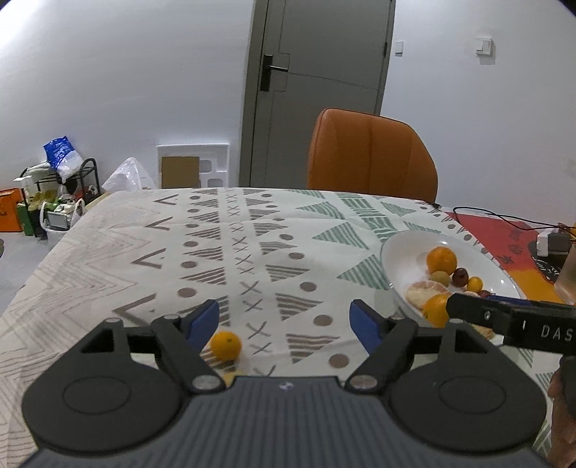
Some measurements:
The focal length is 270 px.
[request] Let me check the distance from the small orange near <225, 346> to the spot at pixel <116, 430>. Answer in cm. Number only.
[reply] 16.2
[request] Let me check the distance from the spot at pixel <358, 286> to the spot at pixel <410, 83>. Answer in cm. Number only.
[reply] 149.6
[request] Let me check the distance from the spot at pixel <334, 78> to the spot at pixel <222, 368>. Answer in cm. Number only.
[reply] 171.6
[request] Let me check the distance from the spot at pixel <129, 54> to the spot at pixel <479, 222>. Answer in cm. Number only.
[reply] 189.3
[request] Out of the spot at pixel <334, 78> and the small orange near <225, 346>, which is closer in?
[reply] small orange near <225, 346>
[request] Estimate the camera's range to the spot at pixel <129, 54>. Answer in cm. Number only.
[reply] 112.6
